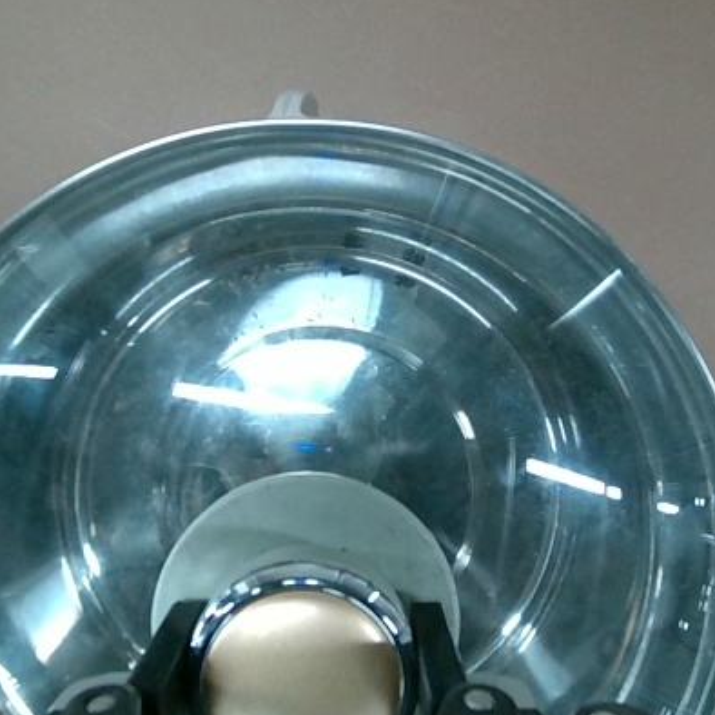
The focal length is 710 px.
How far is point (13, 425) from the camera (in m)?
0.212
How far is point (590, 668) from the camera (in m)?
0.217
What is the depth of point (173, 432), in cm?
23.4
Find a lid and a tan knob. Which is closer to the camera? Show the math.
Lid: at (238, 303), depth ~ 22.6 cm
Tan knob: at (302, 679), depth ~ 13.5 cm
Compare the depths: 13.5 < 22.6
Closer: tan knob
